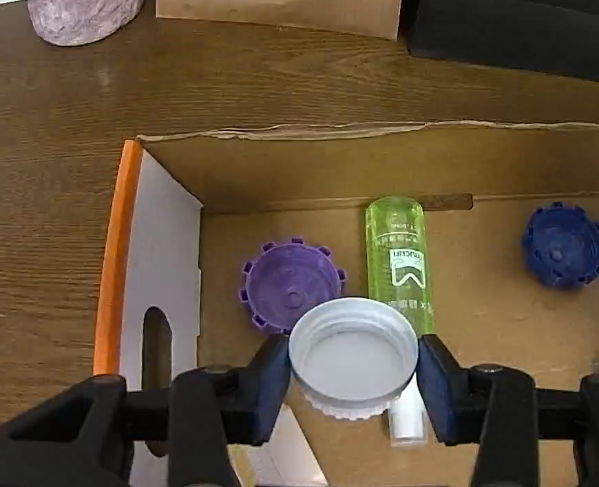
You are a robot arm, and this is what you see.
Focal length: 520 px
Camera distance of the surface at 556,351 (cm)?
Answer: Approximately 26cm.
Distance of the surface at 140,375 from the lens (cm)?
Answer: Maybe 21cm.
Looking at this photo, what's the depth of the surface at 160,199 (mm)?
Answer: Roughly 252mm from the viewpoint.
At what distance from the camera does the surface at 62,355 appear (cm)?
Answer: About 26cm.
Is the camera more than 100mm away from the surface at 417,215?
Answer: yes
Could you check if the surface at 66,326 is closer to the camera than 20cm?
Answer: no
